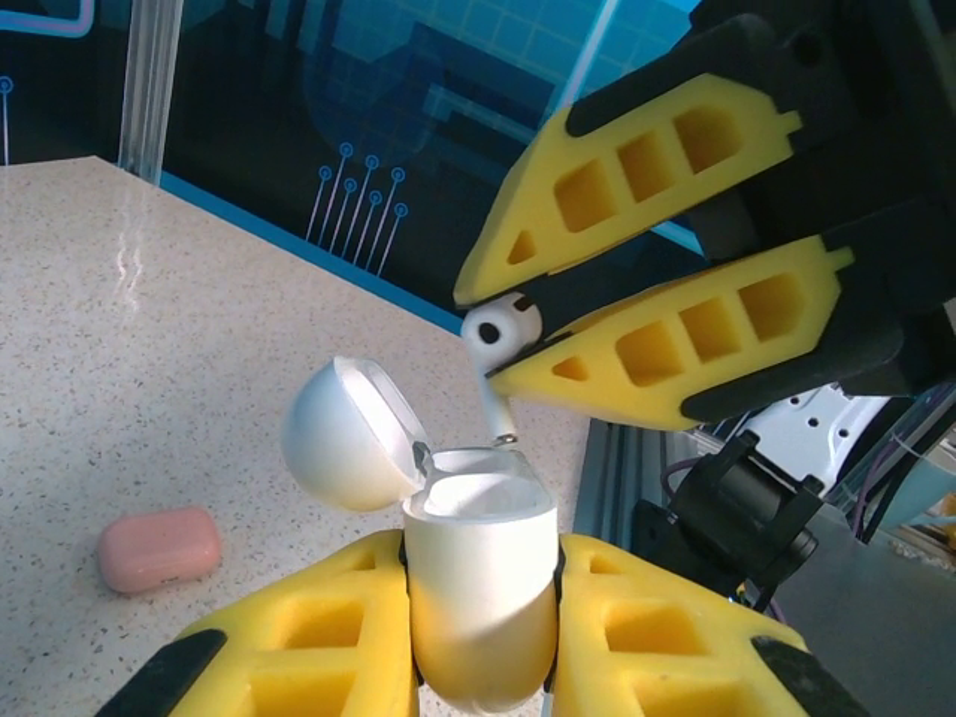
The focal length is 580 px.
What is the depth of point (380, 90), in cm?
68.3
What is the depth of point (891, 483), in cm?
65.6
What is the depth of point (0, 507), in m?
0.323
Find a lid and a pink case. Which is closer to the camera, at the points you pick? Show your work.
Lid: at (356, 451), depth ~ 7.1 cm
Pink case: at (147, 551), depth ~ 31.2 cm
Comparison: 7.1 < 31.2
Answer: lid
